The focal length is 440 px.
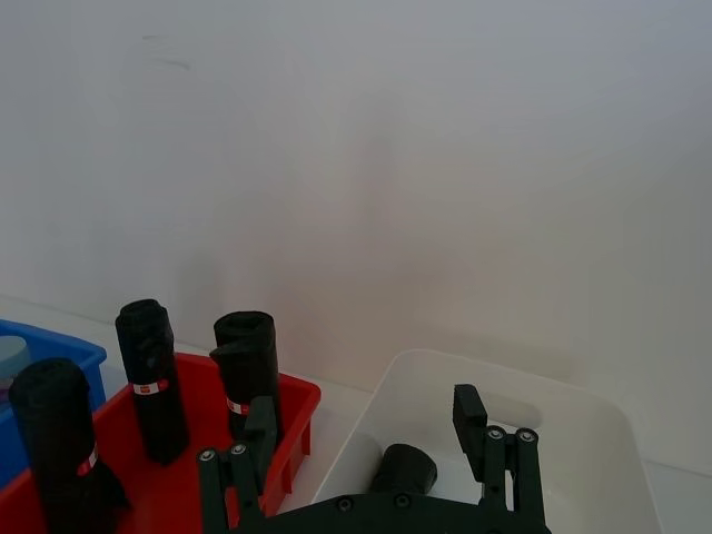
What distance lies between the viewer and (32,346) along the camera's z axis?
479 mm

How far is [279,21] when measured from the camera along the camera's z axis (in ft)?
1.31

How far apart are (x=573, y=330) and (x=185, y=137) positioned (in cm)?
45.0

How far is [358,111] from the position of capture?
16.09 inches

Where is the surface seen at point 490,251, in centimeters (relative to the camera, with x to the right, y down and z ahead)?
(13.0, -1.5, 41.8)

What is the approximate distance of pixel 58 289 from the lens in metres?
0.64

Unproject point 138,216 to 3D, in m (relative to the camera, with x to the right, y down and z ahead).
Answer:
(-0.267, -0.063, 0.540)

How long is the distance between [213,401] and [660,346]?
43.9cm

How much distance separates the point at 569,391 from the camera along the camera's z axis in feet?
1.20

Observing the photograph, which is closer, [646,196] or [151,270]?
[646,196]

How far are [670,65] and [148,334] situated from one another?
1.494 ft

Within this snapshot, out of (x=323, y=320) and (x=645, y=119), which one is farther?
(x=323, y=320)

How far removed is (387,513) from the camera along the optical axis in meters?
0.11

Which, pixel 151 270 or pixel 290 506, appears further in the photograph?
pixel 151 270

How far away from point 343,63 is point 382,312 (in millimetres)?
253

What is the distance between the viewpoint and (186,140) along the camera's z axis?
47.9cm

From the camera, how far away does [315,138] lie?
43.2 centimetres

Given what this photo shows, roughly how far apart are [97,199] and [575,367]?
587 mm

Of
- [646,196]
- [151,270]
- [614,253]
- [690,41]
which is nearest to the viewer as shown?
[690,41]

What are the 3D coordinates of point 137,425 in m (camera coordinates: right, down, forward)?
(-0.206, 0.150, 0.413)

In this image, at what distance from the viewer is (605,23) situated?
32.6cm

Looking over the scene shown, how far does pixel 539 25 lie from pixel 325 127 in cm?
20.0

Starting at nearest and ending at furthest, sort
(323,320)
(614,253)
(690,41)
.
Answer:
(690,41)
(614,253)
(323,320)
